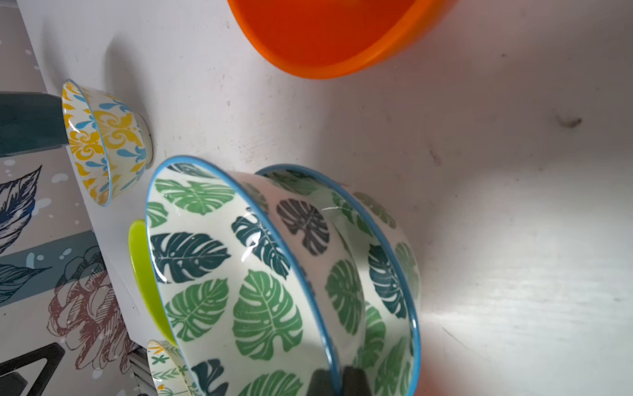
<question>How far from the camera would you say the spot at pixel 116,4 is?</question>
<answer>approx. 13.4 in</answer>
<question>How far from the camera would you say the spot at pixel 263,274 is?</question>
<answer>approx. 6.8 in</answer>
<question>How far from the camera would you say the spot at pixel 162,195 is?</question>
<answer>approx. 5.8 in</answer>
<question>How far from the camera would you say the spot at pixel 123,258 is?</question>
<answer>approx. 22.0 in</answer>
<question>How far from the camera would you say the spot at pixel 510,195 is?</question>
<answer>approx. 5.1 in</answer>
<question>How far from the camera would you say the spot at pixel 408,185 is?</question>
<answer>approx. 6.3 in</answer>
